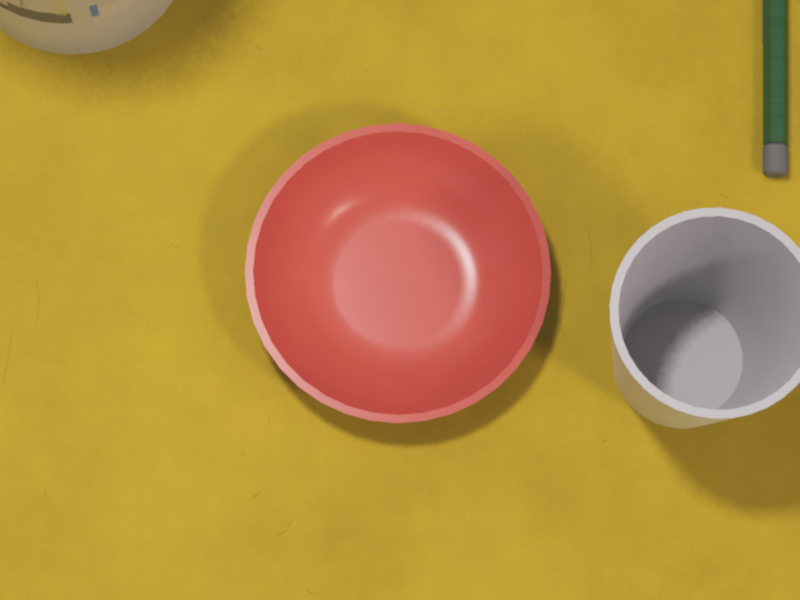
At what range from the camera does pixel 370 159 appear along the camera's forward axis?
102.2 centimetres

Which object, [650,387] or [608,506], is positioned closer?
[650,387]

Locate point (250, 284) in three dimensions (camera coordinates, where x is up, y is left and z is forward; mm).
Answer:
(6, 55, 1001)

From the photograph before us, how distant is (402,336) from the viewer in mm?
1020

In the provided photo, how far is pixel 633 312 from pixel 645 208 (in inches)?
1.91

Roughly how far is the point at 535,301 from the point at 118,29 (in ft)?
0.611

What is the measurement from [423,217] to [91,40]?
0.141m

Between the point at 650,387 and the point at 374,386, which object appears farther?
the point at 374,386

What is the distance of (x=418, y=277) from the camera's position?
102.5 centimetres

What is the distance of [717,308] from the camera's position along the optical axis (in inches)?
40.28

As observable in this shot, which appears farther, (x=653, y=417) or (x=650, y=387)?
(x=653, y=417)

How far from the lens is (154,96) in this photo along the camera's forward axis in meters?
1.040

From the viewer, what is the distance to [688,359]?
1.022 meters

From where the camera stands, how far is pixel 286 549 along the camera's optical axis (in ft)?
3.305

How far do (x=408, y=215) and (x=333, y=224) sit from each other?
1.12 inches

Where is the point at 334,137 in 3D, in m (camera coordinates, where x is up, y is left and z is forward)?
(0.060, 0.024, 1.013)

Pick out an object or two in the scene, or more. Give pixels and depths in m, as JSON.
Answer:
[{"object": "bowl", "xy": [397, 273], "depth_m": 1.025}]

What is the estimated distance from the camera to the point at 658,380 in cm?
102.0
